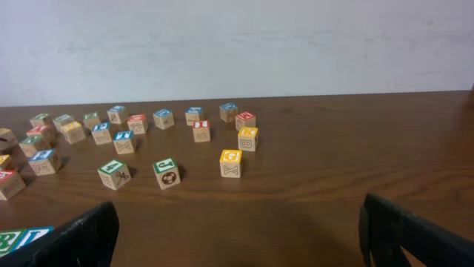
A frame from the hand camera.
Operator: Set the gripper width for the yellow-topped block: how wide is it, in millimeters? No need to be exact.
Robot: approximately 33 millimeters
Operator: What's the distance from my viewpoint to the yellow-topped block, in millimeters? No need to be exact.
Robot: approximately 349 millimeters
